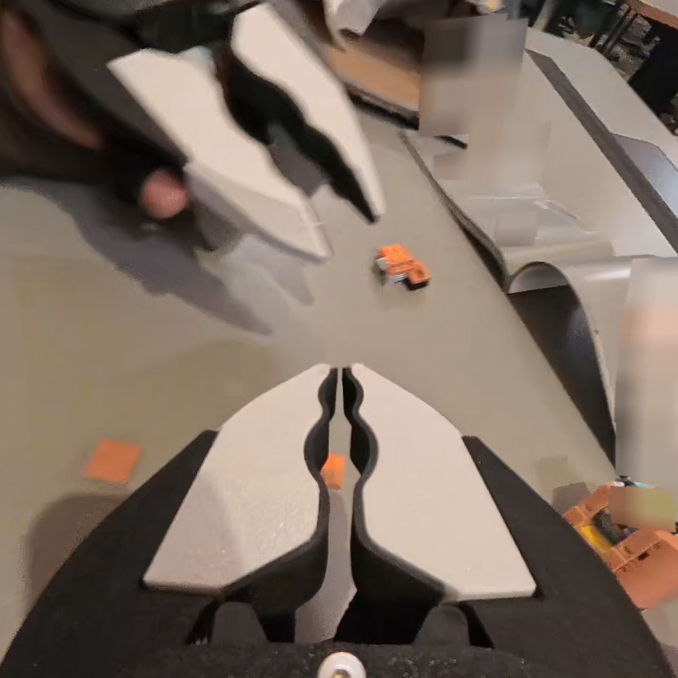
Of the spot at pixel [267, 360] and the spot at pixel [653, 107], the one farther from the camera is the spot at pixel [653, 107].
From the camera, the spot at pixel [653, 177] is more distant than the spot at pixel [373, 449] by 16.9in.
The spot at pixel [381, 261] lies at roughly 10.8in from the camera.
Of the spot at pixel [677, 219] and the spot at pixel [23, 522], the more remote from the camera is the spot at pixel [677, 219].
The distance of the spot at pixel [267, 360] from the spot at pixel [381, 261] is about 4.2in.
